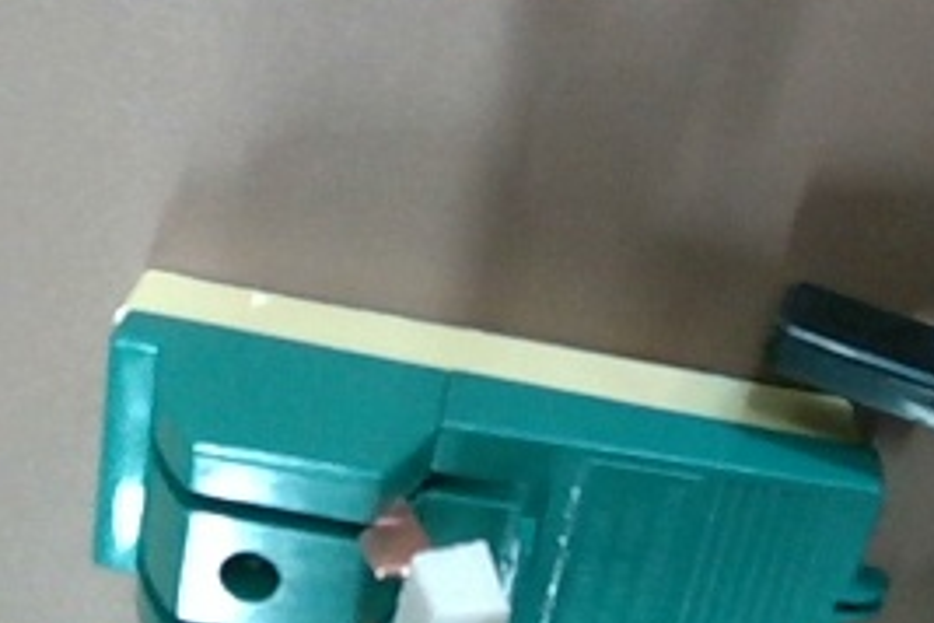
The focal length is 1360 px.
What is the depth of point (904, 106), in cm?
20.6
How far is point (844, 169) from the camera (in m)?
0.210
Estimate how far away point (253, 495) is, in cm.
18.5
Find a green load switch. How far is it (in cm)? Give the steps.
Position in the image: (673, 516)
Edges: (104, 461), (878, 604)
Size in pixels = √((878 − 104)² + (604 − 461)²) = 787 px
True size ≈ 12.0 cm
Depth = focal length × true size ÷ size in pixels = 1360 × 12.0 ÷ 787 = 20.7 cm
